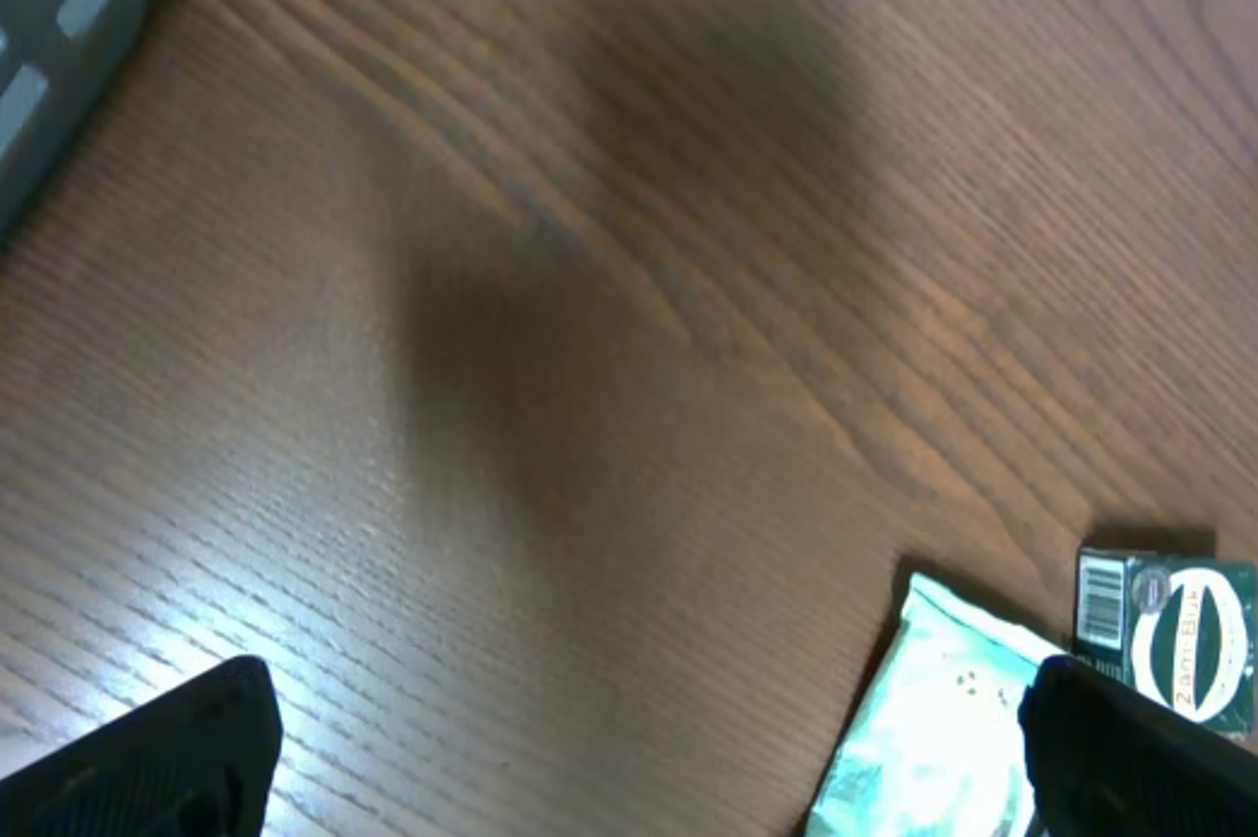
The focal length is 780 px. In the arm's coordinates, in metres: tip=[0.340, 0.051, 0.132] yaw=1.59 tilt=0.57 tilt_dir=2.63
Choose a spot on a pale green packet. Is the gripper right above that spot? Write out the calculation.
Pale green packet: at (929, 790)
Where the gripper would land: (492, 552)
Gap right in the picture ≈ 0.131 m
Gap up in the picture ≈ -0.074 m
Picture right, in the arm's axes = (cos(yaw), sin(yaw)) = (cos(1.59), sin(1.59)) = (-0.019, 1.000)
Picture up, in the arm's axes = (-sin(yaw), cos(yaw)) = (-1.000, -0.019)
Move = gap right * picture right + gap up * picture up = 0.131 * (-0.019, 1.000) + (-0.074) * (-1.000, -0.019) = (0.072, 0.132) m
Goal = tip + move = (0.340, 0.051) + (0.072, 0.132) = (0.412, 0.183) m
Distance to move = sqrt(0.072^2 + 0.132^2) = 0.150 m
Lined up (within 0.02 m)? 0.150 >= 0.02, so no
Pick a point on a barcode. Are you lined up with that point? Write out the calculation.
Barcode: at (1100, 609)
Where the gripper would land: (492, 552)
Gap right in the picture ≈ 0.215 m
Gap up in the picture ≈ -0.025 m
Picture right, in the arm's axes = (cos(yaw), sin(yaw)) = (cos(1.59), sin(1.59)) = (-0.019, 1.000)
Picture up, in the arm's axes = (-sin(yaw), cos(yaw)) = (-1.000, -0.019)
Move = gap right * picture right + gap up * picture up = 0.215 * (-0.019, 1.000) + (-0.025) * (-1.000, -0.019) = (0.021, 0.215) m
Goal = tip + move = (0.340, 0.051) + (0.021, 0.215) = (0.361, 0.266) m
Distance to move = sqrt(0.021^2 + 0.215^2) = 0.216 m
Lined up (within 0.02 m)? 0.216 >= 0.02, so no
